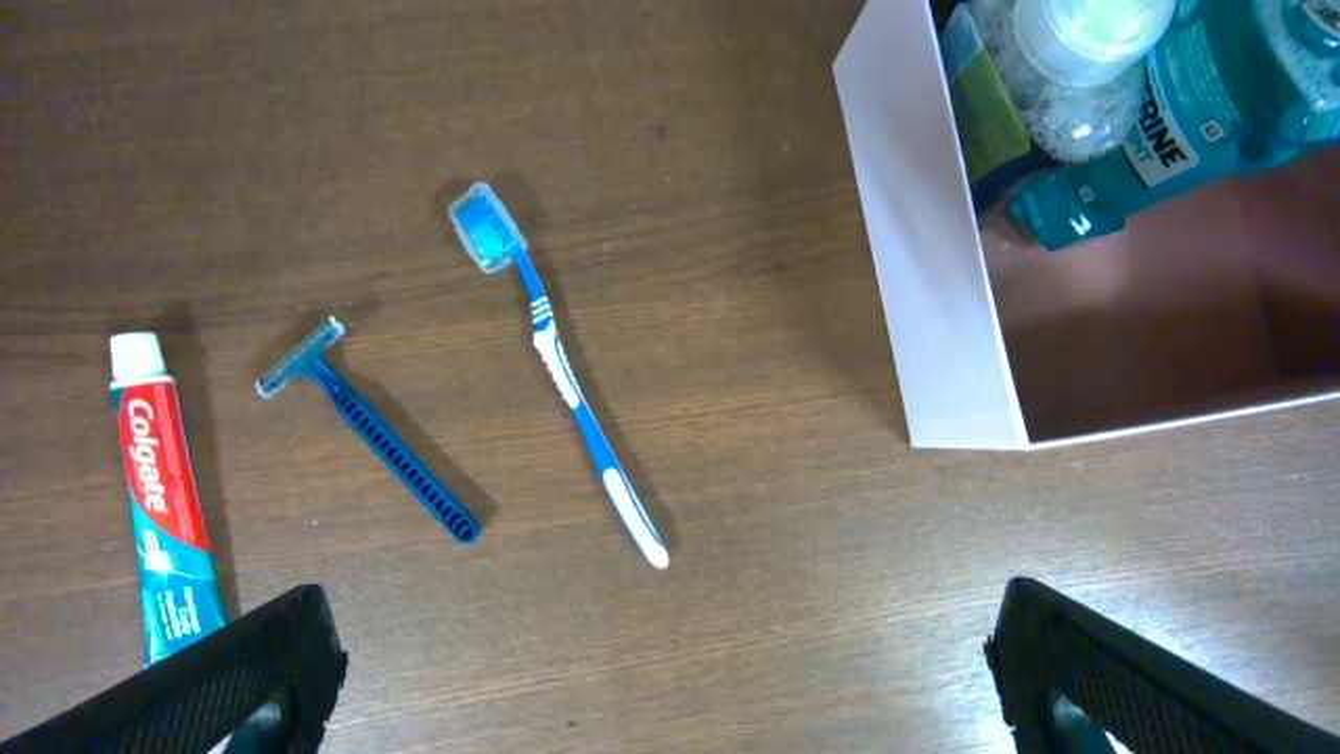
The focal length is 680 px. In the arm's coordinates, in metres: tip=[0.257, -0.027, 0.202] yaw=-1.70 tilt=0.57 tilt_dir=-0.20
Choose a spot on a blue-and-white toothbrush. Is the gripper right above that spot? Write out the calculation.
Blue-and-white toothbrush: at (482, 220)
Going straight down, the gripper lands at: (649, 506)
Offset right in the image ≈ -0.076 m
Offset up in the image ≈ 0.126 m
Image right, in the arm's axes = (cos(yaw), sin(yaw)) = (cos(-1.70), sin(-1.70)) = (-0.129, -0.992)
Image up, in the arm's axes = (-sin(yaw), cos(yaw)) = (0.992, -0.129)
Move = offset right × image right + offset up × image up = -0.076 × (-0.129, -0.992) + 0.126 × (0.992, -0.129) = (0.135, 0.059) m
New position = tip + move = (0.257, -0.027) + (0.135, 0.059) = (0.392, 0.032) m
Length of the move = √(0.135² + 0.059²) = 0.147 m
Lined up (within 0.02 m)? 0.147 ≥ 0.02, so no
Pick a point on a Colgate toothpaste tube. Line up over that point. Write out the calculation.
Colgate toothpaste tube: at (179, 579)
Going straight down, the gripper lands at: (649, 506)
Offset right in the image ≈ -0.196 m
Offset up in the image ≈ -0.029 m
Image right, in the arm's axes = (cos(yaw), sin(yaw)) = (cos(-1.70), sin(-1.70)) = (-0.129, -0.992)
Image up, in the arm's axes = (-sin(yaw), cos(yaw)) = (0.992, -0.129)
Move = offset right × image right + offset up × image up = -0.196 × (-0.129, -0.992) + (-0.029) × (0.992, -0.129) = (-0.003, 0.198) m
New position = tip + move = (0.257, -0.027) + (-0.003, 0.198) = (0.254, 0.171) m
Length of the move = √((-0.003)² + 0.198²) = 0.198 m
Lined up already (within 0.02 m)? 0.198 ≥ 0.02, so no
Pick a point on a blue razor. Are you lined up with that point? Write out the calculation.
Blue razor: at (304, 363)
Going straight down, the gripper lands at: (649, 506)
Offset right in the image ≈ -0.151 m
Offset up in the image ≈ 0.062 m
Image right, in the arm's axes = (cos(yaw), sin(yaw)) = (cos(-1.70), sin(-1.70)) = (-0.129, -0.992)
Image up, in the arm's axes = (-sin(yaw), cos(yaw)) = (0.992, -0.129)
Move = offset right × image right + offset up × image up = -0.151 × (-0.129, -0.992) + 0.062 × (0.992, -0.129) = (0.081, 0.142) m
New position = tip + move = (0.257, -0.027) + (0.081, 0.142) = (0.338, 0.115) m
Length of the move = √(0.081² + 0.142²) = 0.163 m
Lined up (within 0.02 m)? 0.163 ≥ 0.02, so no
